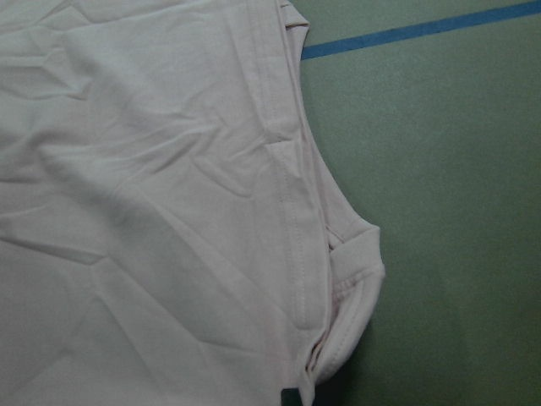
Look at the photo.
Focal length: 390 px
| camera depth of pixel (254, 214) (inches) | 8.6 |
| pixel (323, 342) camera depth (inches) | 7.3 |
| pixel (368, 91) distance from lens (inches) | 9.3 |
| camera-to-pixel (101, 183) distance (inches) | 9.4 |
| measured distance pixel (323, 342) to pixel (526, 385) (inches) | 3.6 |
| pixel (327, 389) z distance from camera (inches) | 7.2 |
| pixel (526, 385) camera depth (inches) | 6.8 |
